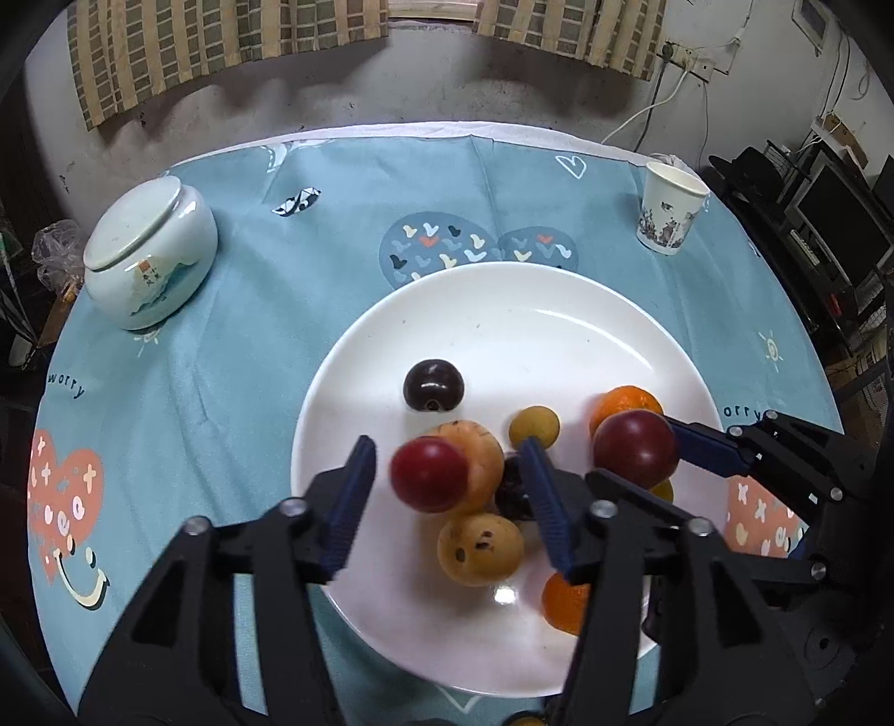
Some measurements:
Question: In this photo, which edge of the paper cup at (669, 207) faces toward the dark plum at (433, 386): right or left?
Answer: left

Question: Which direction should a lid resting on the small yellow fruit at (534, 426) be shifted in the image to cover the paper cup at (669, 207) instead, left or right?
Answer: right

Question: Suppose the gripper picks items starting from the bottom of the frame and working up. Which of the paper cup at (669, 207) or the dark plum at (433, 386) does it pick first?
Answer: the dark plum

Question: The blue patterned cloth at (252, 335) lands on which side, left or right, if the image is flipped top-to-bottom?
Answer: left

